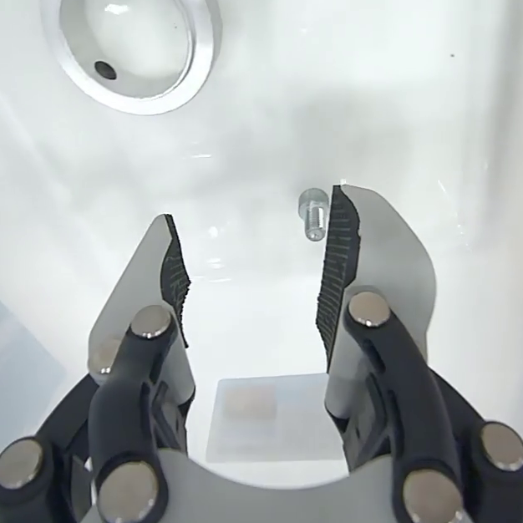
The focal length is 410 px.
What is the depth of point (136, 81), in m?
0.133
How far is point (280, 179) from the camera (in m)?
0.159
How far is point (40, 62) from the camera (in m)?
0.134
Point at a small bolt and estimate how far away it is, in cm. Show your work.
Location: (313, 211)
Edge pixels: (314, 188), (314, 241)
Apparent size = 241 - 188 = 53 px
Real size ≈ 2.1 cm
Distance from the camera = focal length · real size / apparent size = 410 · 2.1 / 53 = 16.2 cm
